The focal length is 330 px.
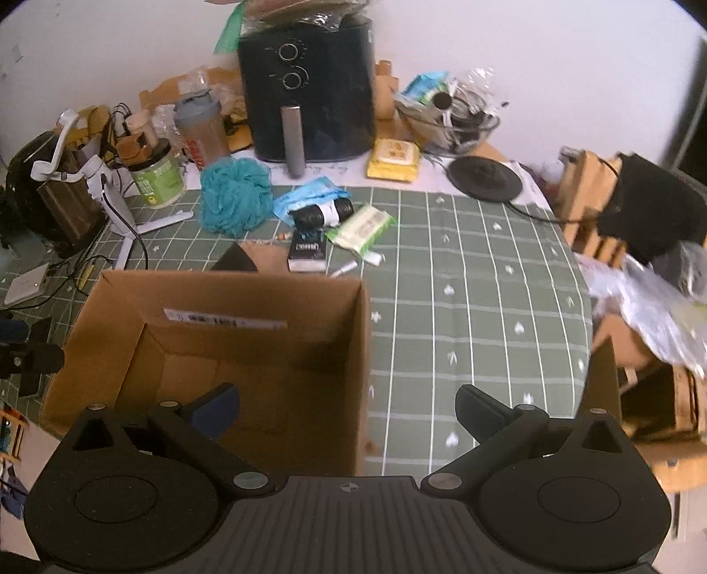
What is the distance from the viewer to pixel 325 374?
36.0 cm

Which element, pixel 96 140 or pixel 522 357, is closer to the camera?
pixel 522 357

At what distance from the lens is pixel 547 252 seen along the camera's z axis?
466 millimetres

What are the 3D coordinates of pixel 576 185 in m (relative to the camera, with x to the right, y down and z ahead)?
(0.411, -0.219, 0.463)

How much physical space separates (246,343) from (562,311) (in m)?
0.418

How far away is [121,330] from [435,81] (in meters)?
0.638

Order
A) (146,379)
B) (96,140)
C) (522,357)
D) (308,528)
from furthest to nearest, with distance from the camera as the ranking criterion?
(96,140), (522,357), (146,379), (308,528)

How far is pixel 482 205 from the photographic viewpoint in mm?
533

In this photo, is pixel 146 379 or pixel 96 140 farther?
pixel 96 140

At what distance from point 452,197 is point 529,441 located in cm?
54.7

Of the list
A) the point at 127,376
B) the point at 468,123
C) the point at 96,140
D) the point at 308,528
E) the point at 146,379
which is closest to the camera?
the point at 308,528

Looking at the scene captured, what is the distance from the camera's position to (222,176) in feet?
1.461

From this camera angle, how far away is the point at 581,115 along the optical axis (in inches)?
25.97

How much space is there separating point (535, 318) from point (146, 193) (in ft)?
2.331

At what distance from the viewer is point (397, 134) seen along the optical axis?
0.679 m

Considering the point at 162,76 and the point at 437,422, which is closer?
the point at 437,422

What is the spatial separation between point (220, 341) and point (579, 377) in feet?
1.450

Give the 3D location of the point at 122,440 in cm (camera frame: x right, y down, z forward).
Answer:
(-5.3, 3.2, 6.0)

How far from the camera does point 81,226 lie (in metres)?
0.517

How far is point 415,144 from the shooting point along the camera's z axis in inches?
24.39

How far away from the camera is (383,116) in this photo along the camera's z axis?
0.719 meters

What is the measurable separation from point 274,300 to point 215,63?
36.47 inches

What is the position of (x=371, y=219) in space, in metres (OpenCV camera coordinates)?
(0.034, -0.130, 0.483)
